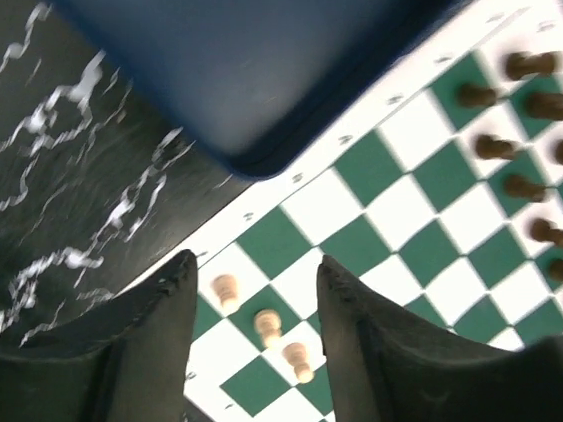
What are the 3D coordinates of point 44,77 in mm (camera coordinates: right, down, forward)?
(-125, -71, 221)

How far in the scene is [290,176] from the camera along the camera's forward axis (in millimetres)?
259

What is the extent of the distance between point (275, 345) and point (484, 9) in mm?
237

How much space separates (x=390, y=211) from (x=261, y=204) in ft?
0.271

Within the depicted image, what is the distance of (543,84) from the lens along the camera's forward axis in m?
0.273

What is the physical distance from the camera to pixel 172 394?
0.107 meters

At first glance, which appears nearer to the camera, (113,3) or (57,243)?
(113,3)

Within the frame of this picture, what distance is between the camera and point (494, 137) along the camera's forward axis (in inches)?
10.73

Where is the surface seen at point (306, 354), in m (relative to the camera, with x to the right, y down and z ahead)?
(0.017, 0.096, 0.291)

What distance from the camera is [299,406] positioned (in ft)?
1.004

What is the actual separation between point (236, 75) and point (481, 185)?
0.171 meters

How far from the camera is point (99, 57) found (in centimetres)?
22.4

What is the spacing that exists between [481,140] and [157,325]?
24.7cm

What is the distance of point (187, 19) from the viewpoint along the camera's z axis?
0.225m

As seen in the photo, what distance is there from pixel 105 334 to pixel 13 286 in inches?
8.47

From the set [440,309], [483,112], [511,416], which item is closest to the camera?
[511,416]

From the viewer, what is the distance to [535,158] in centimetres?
28.6

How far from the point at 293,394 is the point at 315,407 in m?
0.021

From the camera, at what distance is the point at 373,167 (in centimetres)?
26.7

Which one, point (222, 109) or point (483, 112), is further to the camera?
point (483, 112)

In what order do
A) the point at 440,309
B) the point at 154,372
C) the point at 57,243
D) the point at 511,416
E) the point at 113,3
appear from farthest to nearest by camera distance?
the point at 440,309
the point at 57,243
the point at 113,3
the point at 154,372
the point at 511,416

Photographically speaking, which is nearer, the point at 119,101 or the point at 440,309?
the point at 119,101

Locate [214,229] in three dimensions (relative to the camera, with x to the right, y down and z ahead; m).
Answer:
(-0.041, 0.011, 0.260)
